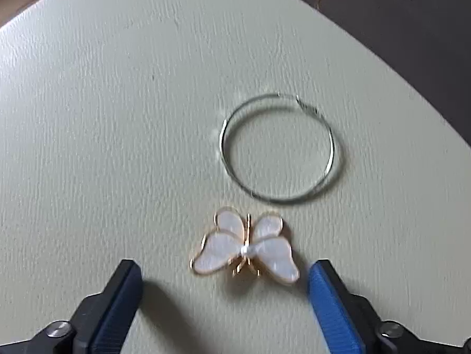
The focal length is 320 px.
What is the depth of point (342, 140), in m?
0.142
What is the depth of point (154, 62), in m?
0.156
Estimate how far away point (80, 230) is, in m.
0.126
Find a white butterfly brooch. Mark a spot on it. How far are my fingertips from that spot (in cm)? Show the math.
Where the fingertips would meet: pixel (222, 264), depth: about 13.1 cm
White butterfly brooch: pixel (236, 243), depth: about 12.4 cm
Forward = object depth - fingertip depth = 12.4 - 13.1 = -0.7 cm
Right of the fingertips: about 0.6 cm
Down from the fingertips: about -1.0 cm
Distance = sqrt(forward^2 + right^2 + down^2) = sqrt((-0.7)^2 + 0.6^2 + (-1.0)^2) = 1.4 cm
